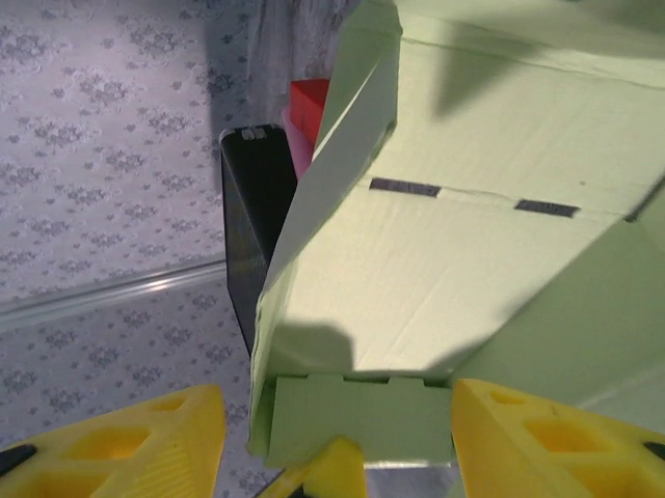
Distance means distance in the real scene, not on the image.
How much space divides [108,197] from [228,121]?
0.726ft

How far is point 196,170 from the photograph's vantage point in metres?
0.639

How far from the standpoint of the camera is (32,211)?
1.910ft

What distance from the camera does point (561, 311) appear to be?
0.495 ft

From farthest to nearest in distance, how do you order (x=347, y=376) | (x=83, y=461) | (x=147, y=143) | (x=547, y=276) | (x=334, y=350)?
(x=147, y=143) → (x=347, y=376) → (x=334, y=350) → (x=547, y=276) → (x=83, y=461)

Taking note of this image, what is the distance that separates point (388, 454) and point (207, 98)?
49.4cm

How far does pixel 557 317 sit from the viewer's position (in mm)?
153

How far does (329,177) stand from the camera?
8.9 centimetres

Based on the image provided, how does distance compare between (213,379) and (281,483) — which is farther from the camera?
(213,379)

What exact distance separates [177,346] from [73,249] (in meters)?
0.250

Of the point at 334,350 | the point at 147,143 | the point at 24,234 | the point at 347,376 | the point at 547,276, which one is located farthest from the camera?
the point at 24,234

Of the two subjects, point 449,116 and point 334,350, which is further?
point 334,350

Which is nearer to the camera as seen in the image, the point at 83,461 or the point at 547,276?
the point at 83,461

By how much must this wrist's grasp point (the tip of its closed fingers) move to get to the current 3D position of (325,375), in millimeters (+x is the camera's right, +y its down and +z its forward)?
(-5, 31, 121)

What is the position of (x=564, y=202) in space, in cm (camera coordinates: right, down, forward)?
(7.3, -1.5, 12.8)

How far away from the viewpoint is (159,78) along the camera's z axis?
491mm

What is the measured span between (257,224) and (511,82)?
9.81 inches

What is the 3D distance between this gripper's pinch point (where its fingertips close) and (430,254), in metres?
0.073

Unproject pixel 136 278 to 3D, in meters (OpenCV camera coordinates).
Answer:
(-0.394, 0.058, 0.806)

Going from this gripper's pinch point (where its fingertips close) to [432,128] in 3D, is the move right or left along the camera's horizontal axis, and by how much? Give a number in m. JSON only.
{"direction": "right", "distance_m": 0.026}

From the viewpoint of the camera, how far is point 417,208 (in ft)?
0.434

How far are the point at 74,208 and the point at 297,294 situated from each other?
58.9cm

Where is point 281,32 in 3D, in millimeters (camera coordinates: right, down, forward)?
(-47, -194, 360)

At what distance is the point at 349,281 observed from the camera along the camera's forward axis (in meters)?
0.159

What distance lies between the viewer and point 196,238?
0.784m

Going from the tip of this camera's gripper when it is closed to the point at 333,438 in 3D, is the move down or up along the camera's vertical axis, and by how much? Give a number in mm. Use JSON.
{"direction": "down", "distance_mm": 61}
